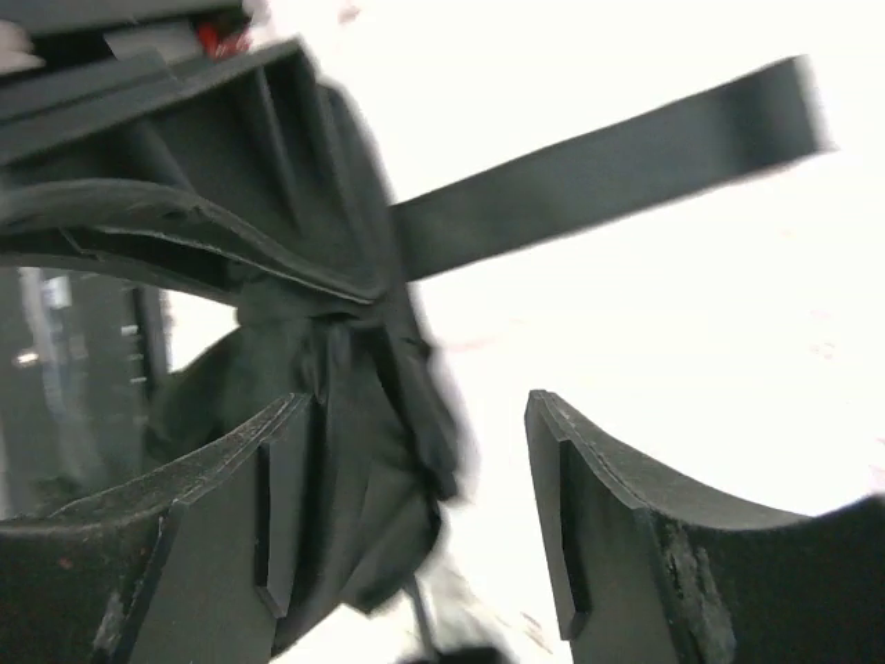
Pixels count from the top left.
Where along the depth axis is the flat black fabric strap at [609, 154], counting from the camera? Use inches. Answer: 7.1 inches
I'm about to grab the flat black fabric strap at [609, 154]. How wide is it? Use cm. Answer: 3.0 centimeters
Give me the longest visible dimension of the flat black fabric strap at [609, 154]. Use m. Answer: 0.142 meters
